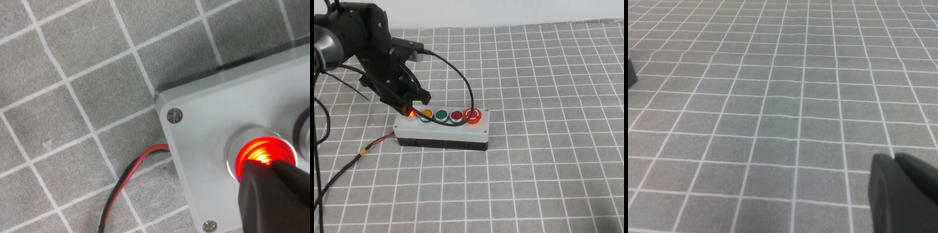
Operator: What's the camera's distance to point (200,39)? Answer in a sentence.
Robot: The photo places point (200,39) at a depth of 185 mm.
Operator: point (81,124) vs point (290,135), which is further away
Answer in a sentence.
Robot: Measured from the camera, the farther of point (81,124) and point (290,135) is point (81,124).
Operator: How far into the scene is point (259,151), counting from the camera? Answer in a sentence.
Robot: The camera sees point (259,151) at a depth of 117 mm.
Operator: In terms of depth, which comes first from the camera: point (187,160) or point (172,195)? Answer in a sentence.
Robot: Of point (187,160) and point (172,195), the shallower in depth is point (187,160).
